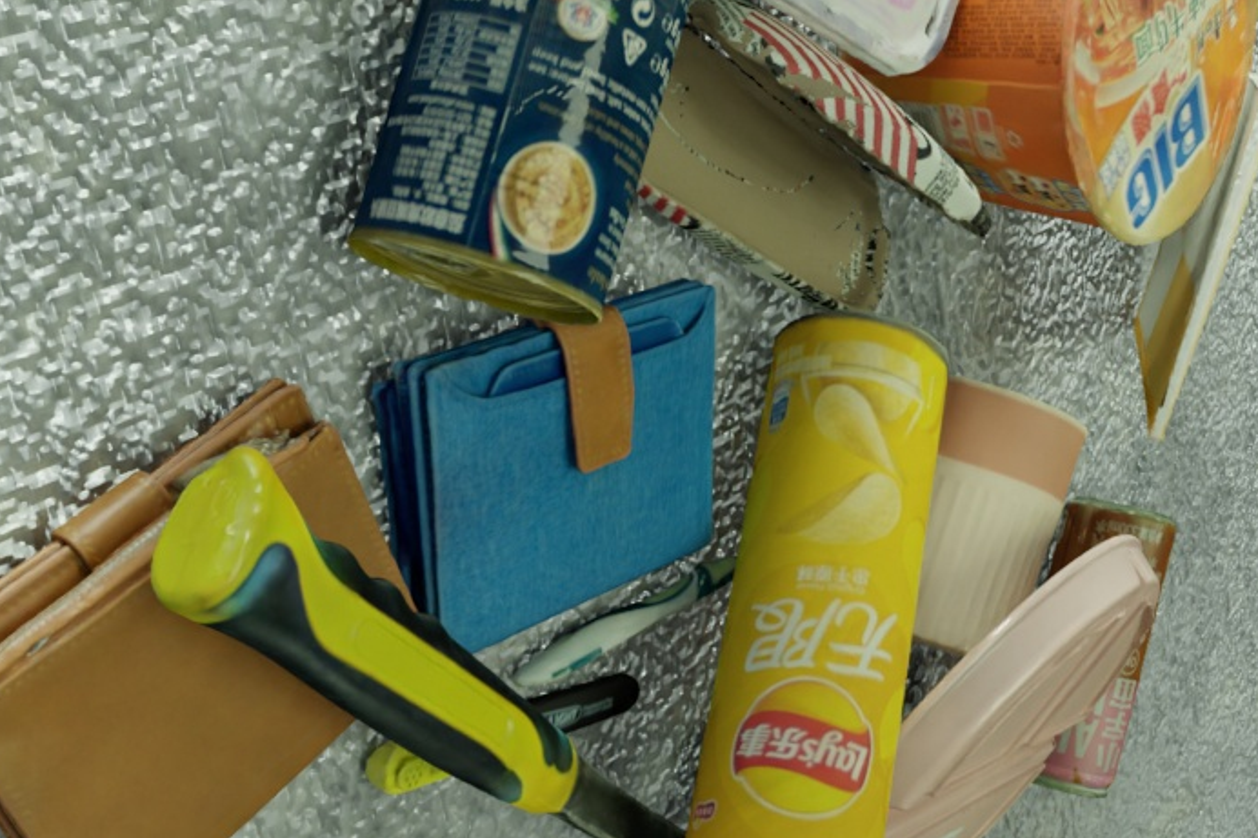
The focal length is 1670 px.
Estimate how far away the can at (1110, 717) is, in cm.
85.4
